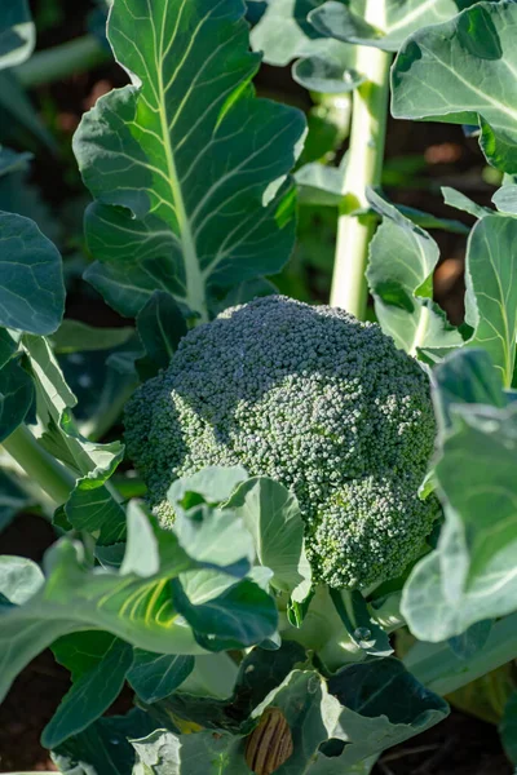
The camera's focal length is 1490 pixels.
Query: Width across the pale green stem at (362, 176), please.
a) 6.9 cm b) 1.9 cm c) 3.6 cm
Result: b
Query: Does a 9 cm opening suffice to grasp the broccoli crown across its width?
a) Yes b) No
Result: b
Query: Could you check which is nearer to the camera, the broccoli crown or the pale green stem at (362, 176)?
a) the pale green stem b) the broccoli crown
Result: b
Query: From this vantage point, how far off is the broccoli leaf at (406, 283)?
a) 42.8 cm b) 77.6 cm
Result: b
